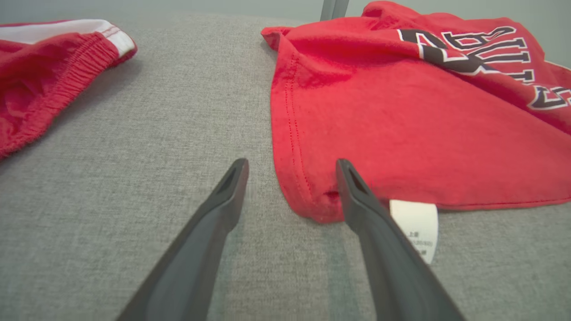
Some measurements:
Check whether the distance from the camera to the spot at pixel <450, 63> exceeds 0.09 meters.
Yes.
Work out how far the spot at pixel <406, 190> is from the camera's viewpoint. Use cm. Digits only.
12.1
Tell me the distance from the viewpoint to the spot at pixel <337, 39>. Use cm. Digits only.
18.7
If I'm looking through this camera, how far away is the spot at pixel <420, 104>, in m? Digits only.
0.161
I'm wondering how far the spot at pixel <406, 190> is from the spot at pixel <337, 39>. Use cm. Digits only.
13.9
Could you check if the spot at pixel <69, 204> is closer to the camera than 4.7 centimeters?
No.
